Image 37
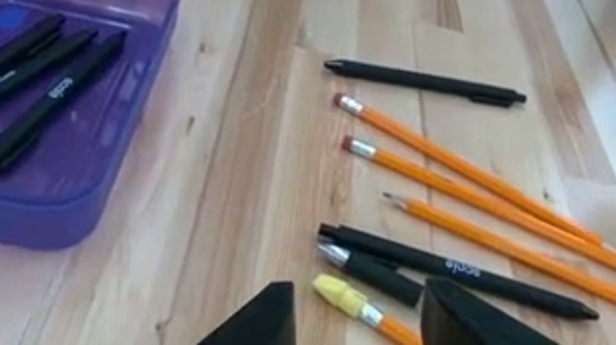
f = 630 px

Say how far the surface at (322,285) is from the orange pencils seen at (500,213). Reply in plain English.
The segment joining the surface at (322,285) and the orange pencils seen at (500,213) has a length of 12.6 centimetres.
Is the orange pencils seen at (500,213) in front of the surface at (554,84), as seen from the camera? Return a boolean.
true
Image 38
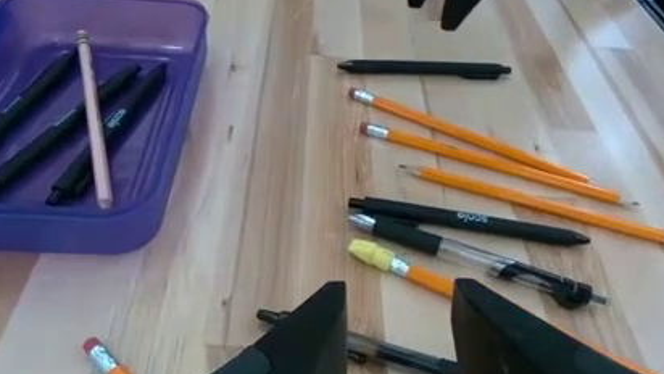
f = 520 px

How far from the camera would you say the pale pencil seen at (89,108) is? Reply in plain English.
From the viewpoint of this photo, the pale pencil seen at (89,108) is 33.1 centimetres away.
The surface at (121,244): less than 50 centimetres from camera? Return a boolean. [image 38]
true
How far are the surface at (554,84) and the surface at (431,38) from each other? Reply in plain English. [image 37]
As the crow flies, the surface at (554,84) to the surface at (431,38) is 9.9 centimetres.
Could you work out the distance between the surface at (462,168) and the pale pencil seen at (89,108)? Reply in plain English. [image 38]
From the surface at (462,168) to the pale pencil seen at (89,108) it is 23.9 centimetres.
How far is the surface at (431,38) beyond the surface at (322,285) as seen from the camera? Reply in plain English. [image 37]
The depth of the surface at (431,38) exceeds that of the surface at (322,285) by 20.6 centimetres.
